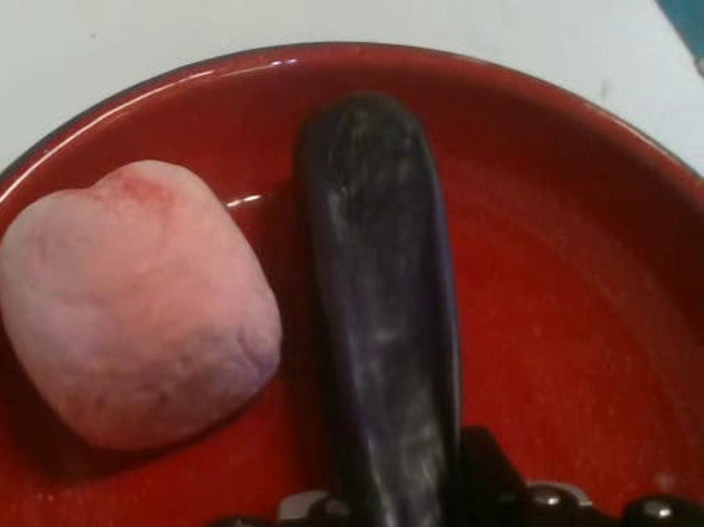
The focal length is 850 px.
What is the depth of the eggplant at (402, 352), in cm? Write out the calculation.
True span: about 3.0 cm
Endpoints: (332, 361), (459, 345)
Apparent span = sqrt((459 - 332)^2 + (361 - 345)^2) = 128 px
Depth = focal length * true span / apparent span = 850 * 3.0 / 128 = 19.9 cm
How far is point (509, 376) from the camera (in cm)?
25.1
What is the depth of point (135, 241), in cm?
19.2
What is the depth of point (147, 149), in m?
0.261
